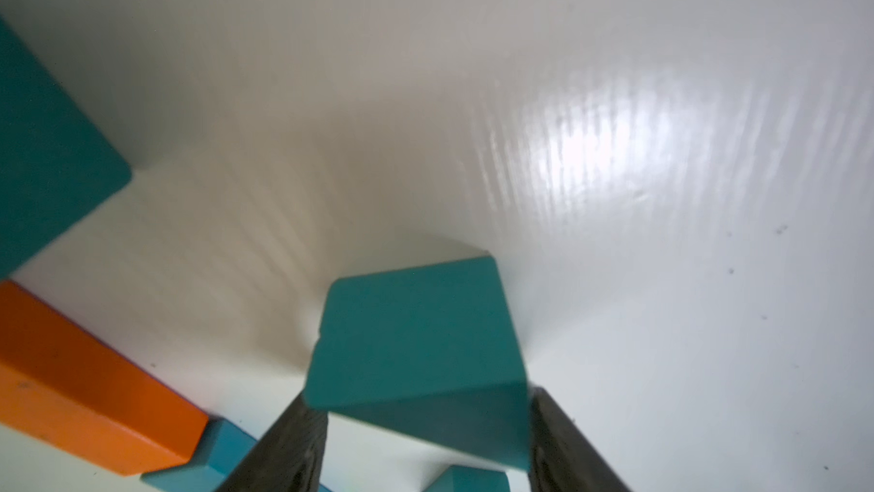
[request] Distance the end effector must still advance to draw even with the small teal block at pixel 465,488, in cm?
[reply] 1.5 cm along the approach axis.
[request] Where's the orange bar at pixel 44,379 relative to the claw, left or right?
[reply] Left, that's it.
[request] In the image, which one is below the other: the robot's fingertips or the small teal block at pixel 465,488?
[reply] In the image, the small teal block at pixel 465,488 is below the robot's fingertips.
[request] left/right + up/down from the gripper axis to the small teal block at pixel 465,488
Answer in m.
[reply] Shift 0.018 m to the right and 0.074 m down.
